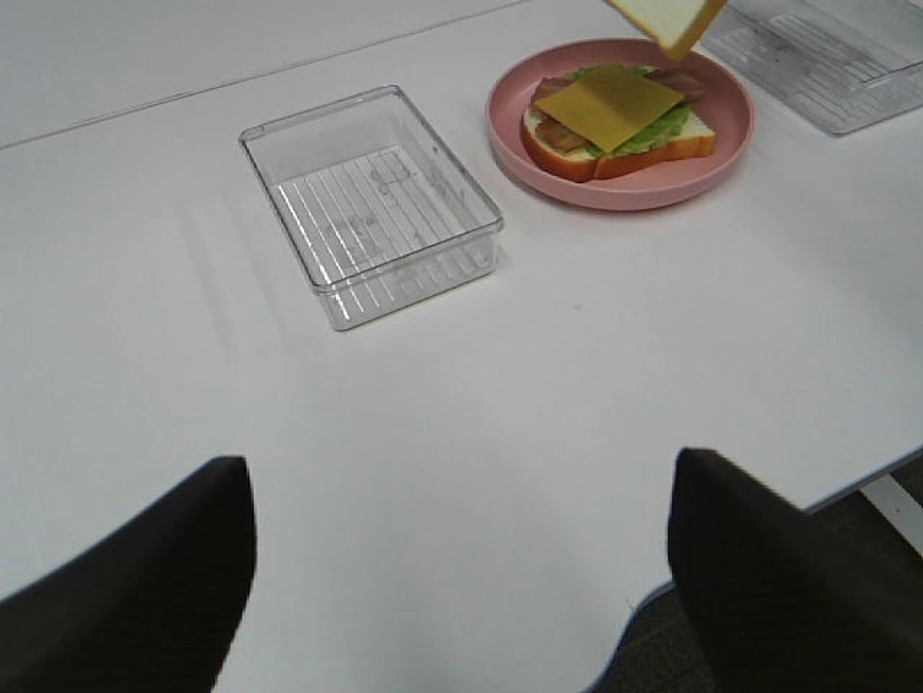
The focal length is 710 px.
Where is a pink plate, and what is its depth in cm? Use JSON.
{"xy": [671, 181], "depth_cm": 54.5}
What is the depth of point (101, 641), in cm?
7.2
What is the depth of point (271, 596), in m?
0.359
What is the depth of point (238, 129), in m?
0.630
